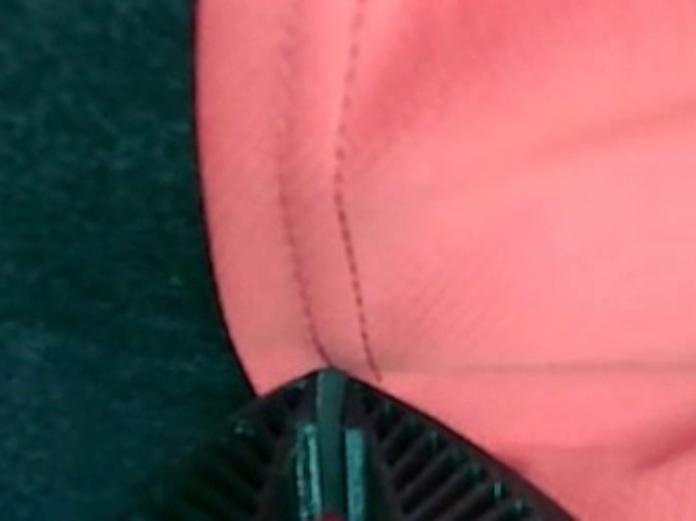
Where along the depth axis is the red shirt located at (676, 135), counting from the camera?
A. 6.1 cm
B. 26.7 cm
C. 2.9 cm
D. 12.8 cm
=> D.
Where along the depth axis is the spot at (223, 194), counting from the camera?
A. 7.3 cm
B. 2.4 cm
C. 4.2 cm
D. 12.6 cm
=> D.
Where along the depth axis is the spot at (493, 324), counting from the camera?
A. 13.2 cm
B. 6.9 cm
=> A.
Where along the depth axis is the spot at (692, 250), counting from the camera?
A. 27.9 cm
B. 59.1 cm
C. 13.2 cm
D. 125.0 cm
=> C.
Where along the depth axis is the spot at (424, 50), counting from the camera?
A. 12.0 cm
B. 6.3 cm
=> A.
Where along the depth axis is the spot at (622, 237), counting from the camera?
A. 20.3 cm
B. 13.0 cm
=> B.
